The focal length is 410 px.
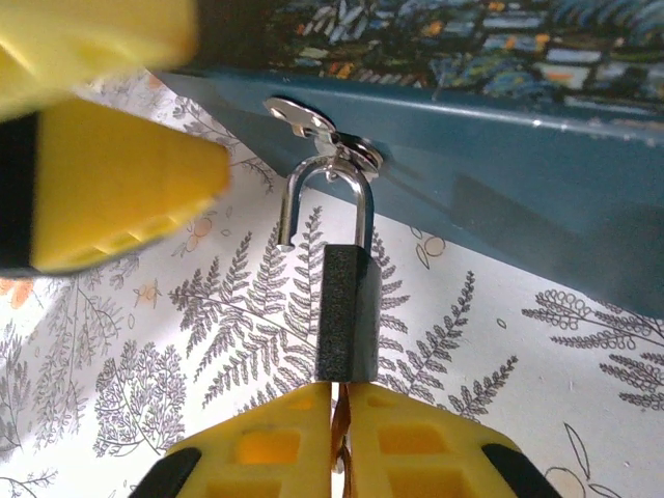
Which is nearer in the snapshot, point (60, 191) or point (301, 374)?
point (60, 191)

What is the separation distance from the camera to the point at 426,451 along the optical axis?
7.3 centimetres

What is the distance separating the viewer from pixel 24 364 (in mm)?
248

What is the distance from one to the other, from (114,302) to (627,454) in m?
0.232

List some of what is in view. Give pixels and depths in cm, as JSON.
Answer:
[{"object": "blue painted tin", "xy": [498, 198], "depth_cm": 8.6}, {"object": "padlock", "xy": [348, 312], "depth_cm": 8.5}, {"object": "key", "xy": [339, 430], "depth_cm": 8.4}]

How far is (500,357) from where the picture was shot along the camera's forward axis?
112 millimetres

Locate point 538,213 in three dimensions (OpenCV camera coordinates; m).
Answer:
(0.041, -0.007, 0.082)

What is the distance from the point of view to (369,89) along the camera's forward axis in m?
0.070

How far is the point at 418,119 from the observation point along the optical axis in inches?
2.63

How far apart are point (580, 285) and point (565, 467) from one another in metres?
0.044

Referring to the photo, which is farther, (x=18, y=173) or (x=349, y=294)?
(x=18, y=173)

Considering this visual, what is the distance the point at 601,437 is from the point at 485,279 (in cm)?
4.8

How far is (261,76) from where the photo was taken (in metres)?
0.087

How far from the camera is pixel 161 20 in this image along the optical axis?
0.058 m

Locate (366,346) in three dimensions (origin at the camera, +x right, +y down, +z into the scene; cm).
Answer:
(0.7, 2.2, 9.1)

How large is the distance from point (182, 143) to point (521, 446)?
0.129 m

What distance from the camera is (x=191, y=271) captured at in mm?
199

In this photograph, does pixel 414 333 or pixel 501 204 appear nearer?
pixel 501 204
